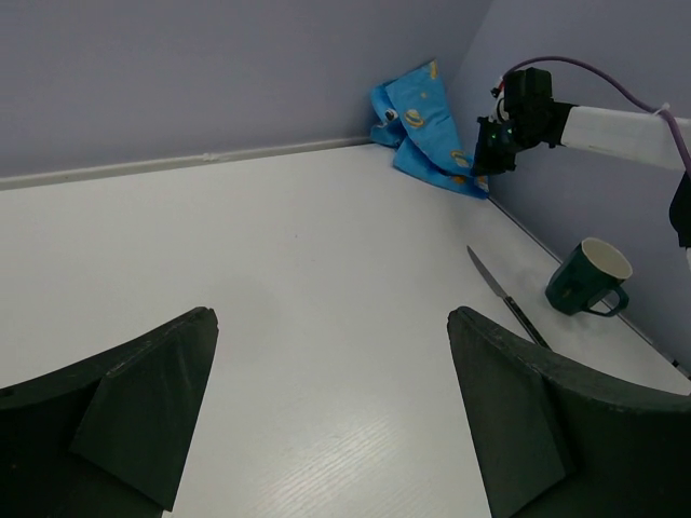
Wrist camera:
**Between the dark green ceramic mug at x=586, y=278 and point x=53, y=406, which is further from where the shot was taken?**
The dark green ceramic mug at x=586, y=278

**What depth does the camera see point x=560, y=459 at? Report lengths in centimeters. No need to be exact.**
7 centimeters

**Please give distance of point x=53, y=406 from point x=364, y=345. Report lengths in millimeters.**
471 millimeters

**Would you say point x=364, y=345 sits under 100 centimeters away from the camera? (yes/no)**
Yes

